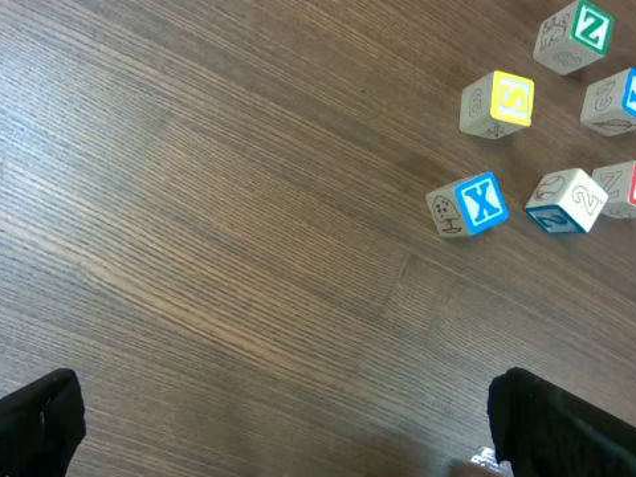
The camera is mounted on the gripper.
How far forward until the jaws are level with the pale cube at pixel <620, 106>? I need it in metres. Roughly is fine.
Looks like 0.22 metres.

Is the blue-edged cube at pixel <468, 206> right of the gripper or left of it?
The blue-edged cube at pixel <468, 206>? right.

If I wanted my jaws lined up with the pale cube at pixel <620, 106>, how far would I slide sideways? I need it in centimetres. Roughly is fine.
Probably 22 centimetres right.

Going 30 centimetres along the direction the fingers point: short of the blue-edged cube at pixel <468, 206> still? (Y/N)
N

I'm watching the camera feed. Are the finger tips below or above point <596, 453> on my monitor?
In the 2D image, the finger tips are above point <596, 453>.

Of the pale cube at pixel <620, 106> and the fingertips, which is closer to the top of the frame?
The pale cube at pixel <620, 106> is closer to the top edge than the fingertips.

